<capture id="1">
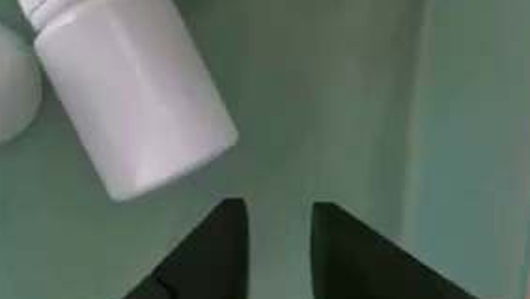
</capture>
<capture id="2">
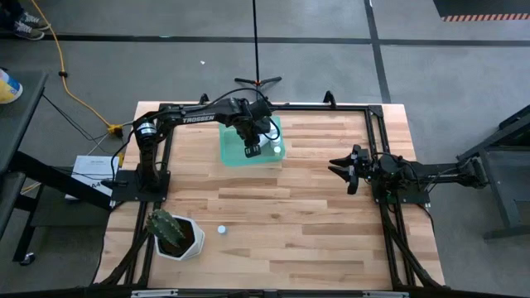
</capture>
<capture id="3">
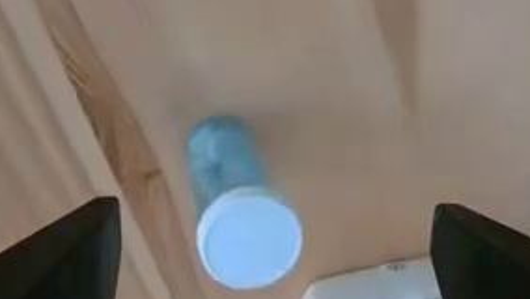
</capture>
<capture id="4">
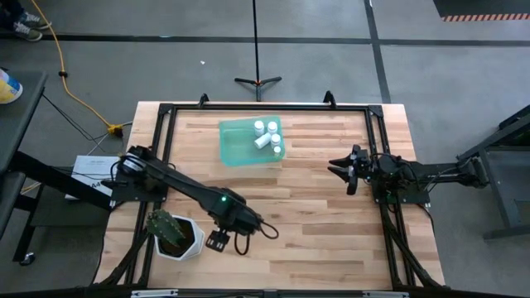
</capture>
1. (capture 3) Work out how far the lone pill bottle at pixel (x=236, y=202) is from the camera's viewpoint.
about 156 mm
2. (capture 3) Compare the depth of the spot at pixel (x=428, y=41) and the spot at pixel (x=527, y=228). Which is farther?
the spot at pixel (x=527, y=228)
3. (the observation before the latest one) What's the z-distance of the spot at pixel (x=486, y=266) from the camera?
about 93 mm
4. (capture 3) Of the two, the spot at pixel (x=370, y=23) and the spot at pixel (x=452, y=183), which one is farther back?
the spot at pixel (x=452, y=183)
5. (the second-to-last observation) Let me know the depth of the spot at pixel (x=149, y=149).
about 209 mm
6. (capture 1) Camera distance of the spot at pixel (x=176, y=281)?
about 75 mm
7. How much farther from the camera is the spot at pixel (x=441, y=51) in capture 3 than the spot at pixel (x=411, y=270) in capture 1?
137 mm
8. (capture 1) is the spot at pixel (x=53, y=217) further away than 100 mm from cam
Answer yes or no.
yes
